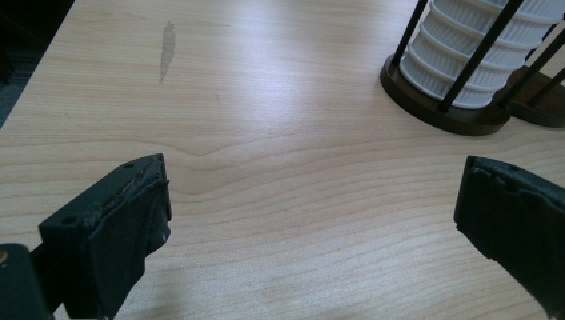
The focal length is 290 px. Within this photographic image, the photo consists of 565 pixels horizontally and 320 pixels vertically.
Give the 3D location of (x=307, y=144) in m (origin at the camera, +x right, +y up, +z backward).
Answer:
(0.015, 0.009, -0.174)

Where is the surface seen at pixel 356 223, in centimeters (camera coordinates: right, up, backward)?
(3.6, -3.1, -14.1)

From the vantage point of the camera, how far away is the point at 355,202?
150mm

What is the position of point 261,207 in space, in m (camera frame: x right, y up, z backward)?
(-0.010, -0.022, -0.137)

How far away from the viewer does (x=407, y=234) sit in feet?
0.470

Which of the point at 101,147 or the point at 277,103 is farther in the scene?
the point at 277,103

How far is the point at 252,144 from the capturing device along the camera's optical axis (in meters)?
0.165

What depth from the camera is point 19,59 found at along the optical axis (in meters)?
1.030

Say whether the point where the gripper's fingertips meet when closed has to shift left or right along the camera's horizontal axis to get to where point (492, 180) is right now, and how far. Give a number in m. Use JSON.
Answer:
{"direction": "right", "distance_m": 0.044}

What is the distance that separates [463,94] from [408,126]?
48mm

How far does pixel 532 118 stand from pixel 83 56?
35.3cm

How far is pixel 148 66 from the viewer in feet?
0.649

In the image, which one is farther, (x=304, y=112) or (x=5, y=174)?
(x=304, y=112)

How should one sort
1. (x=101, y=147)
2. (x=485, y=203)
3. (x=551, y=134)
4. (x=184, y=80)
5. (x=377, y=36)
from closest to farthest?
(x=485, y=203), (x=101, y=147), (x=184, y=80), (x=551, y=134), (x=377, y=36)

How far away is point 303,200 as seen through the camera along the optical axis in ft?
0.475

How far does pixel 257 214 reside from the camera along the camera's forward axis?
134 millimetres

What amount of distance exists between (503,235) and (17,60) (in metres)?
1.429

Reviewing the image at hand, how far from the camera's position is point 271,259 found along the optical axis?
0.121 m

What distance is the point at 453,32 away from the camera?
19.5 centimetres

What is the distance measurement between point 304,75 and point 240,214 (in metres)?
0.138

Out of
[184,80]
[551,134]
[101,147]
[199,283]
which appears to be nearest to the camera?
[199,283]

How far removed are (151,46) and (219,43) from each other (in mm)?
52

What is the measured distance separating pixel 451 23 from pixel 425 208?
129 millimetres

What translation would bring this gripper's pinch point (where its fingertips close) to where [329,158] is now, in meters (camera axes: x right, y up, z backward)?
(0.018, 0.003, -0.058)

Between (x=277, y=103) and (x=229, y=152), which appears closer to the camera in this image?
(x=229, y=152)

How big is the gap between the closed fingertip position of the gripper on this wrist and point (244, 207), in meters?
0.042

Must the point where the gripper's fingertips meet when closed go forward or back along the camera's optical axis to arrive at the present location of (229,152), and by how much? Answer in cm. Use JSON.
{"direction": "forward", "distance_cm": 4.6}
